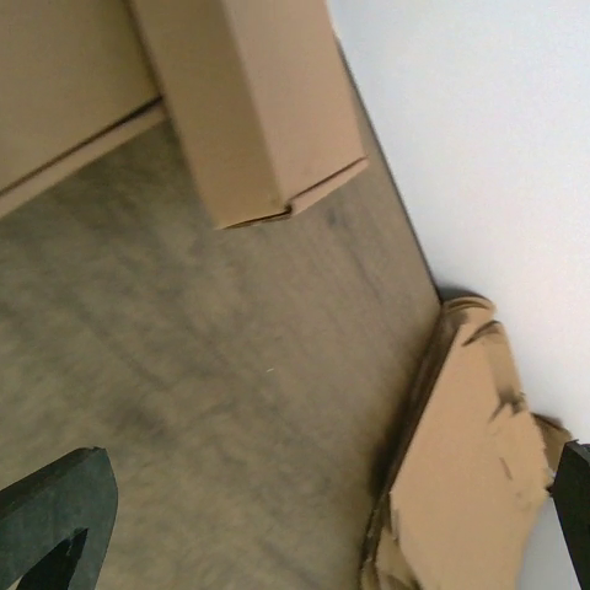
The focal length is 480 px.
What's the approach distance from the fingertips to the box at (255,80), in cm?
Roughly 11.2 centimeters ahead of the tips.
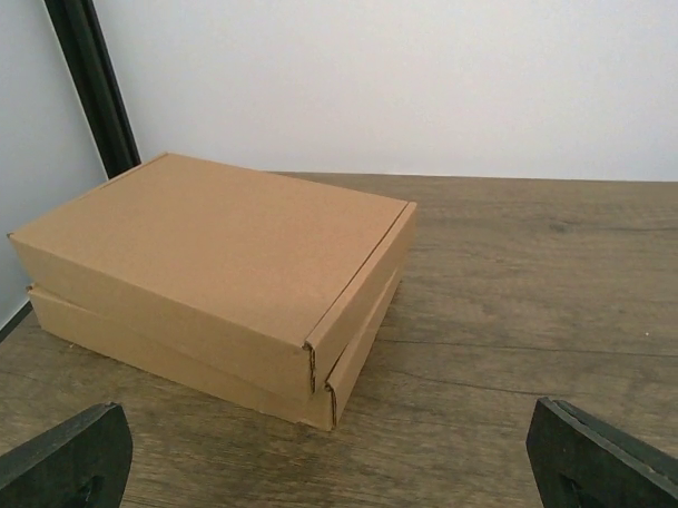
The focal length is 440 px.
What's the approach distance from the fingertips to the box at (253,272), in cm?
Roughly 12.3 centimeters ahead of the tips.
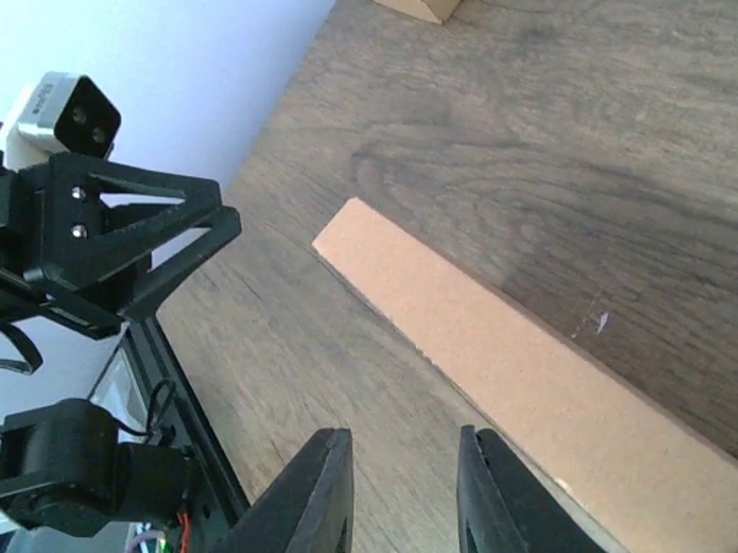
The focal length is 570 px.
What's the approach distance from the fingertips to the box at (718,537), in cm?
Roughly 1.3 centimeters ahead of the tips.
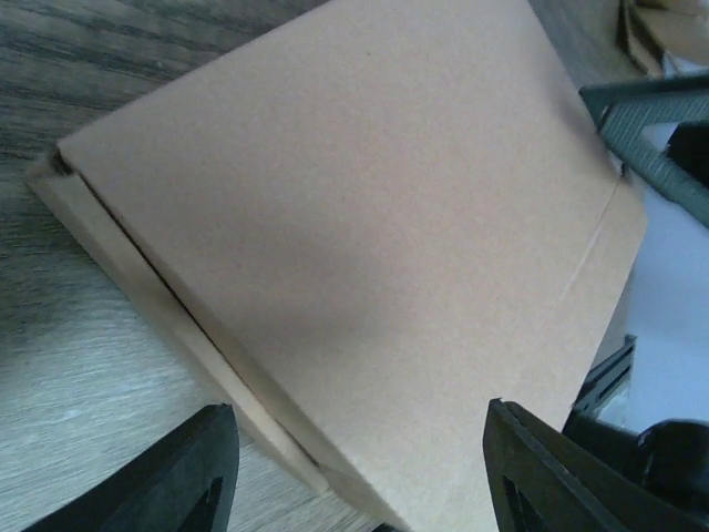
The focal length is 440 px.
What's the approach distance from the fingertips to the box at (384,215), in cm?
Roughly 5.2 centimeters ahead of the tips.
